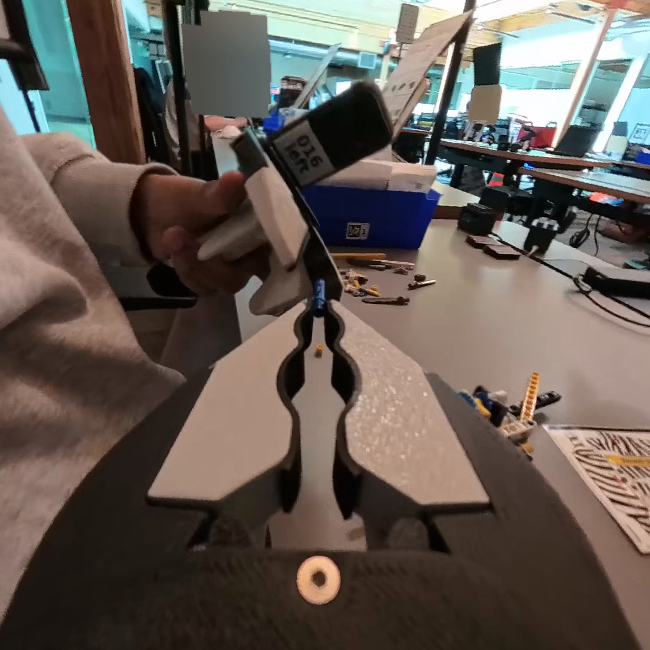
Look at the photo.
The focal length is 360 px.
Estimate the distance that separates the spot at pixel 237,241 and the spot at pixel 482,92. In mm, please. Around 3154 millimetres.
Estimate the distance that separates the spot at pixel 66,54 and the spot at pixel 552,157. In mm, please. Around 5645 millimetres.
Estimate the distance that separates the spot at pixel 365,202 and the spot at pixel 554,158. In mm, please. Around 2350 millimetres.
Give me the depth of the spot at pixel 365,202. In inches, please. Around 23.9 inches.
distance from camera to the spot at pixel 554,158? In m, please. Around 2.305 metres.
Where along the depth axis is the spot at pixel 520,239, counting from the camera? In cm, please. Around 82.7 centimetres.
